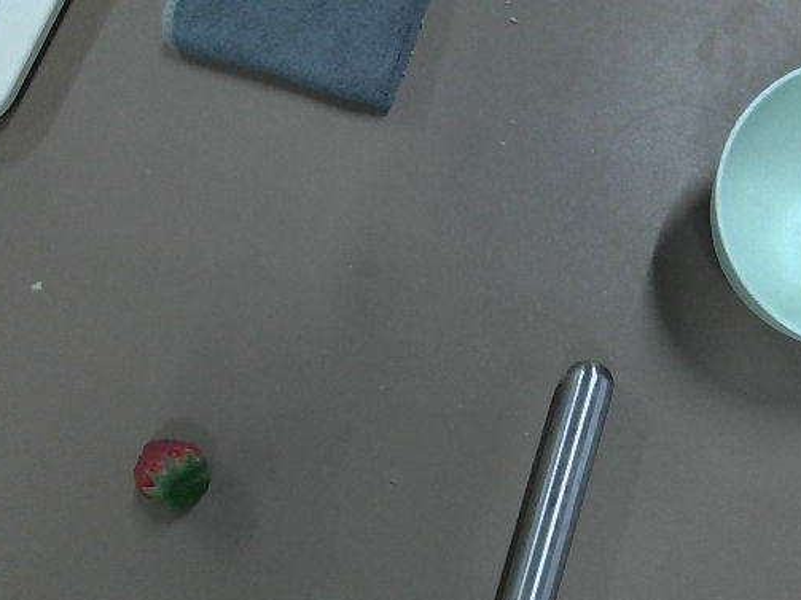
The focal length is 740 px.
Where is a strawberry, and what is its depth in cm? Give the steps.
Position in the image: (171, 470)
Edges: (139, 459), (207, 486)
Size in the image = √((207 - 139)² + (486 - 459)²) = 73 px
Actual size ≈ 3.3 cm
Distance = focal length × actual size / size in the image = 740 × 3.3 / 73 = 33.5 cm
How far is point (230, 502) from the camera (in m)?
0.36
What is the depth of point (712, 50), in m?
0.39
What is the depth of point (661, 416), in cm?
36.7
